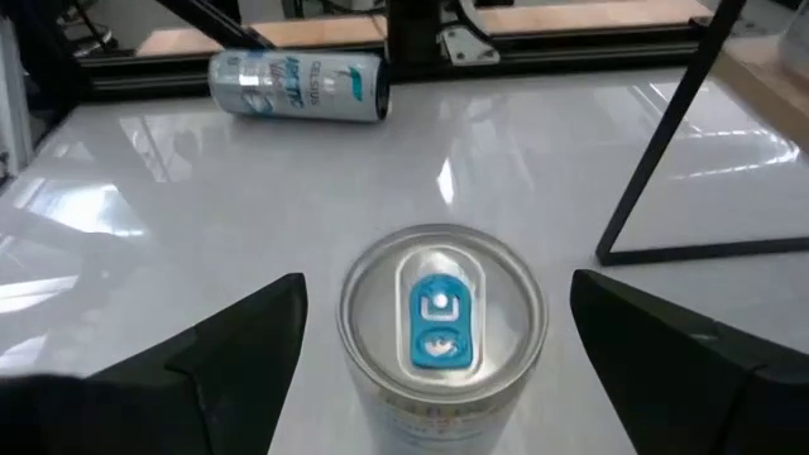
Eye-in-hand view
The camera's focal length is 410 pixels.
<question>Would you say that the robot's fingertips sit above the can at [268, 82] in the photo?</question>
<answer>No.</answer>
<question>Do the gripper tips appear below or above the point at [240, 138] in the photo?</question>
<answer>The gripper tips appear below the point at [240, 138] in the photo.</answer>
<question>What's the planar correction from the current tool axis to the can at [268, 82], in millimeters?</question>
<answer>The sideways and vertical offset from the gripper's axis to the can at [268, 82] is 127 mm to the left and 48 mm up.</answer>
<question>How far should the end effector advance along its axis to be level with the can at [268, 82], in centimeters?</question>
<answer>About 28.2 cm, forward only.</answer>
